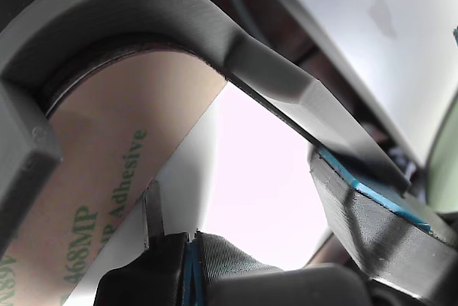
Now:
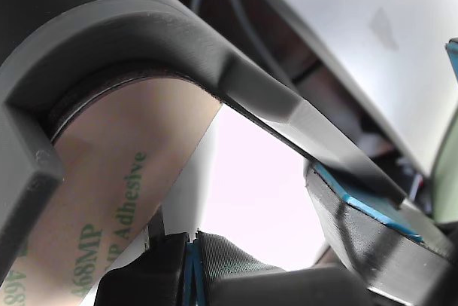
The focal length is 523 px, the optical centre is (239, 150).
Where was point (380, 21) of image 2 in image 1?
[380, 8]
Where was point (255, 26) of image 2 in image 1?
[254, 9]
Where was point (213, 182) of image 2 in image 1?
[214, 165]
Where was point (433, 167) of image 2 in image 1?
[428, 157]
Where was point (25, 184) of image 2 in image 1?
[19, 161]
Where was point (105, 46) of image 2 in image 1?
[107, 18]
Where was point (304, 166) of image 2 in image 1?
[309, 152]
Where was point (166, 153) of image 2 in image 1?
[167, 132]
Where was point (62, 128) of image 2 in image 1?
[57, 102]
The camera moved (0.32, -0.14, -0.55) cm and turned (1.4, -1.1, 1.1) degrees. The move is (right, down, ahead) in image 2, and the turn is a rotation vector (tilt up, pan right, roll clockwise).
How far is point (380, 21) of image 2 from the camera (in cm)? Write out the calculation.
Match in image 1: (380, 8)
Lens distortion: too large to triangulate
Estimated depth ≈ 33.5 cm
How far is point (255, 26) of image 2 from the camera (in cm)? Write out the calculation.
Match in image 1: (254, 9)
Lens distortion: too large to triangulate
Estimated depth ≈ 26.6 cm
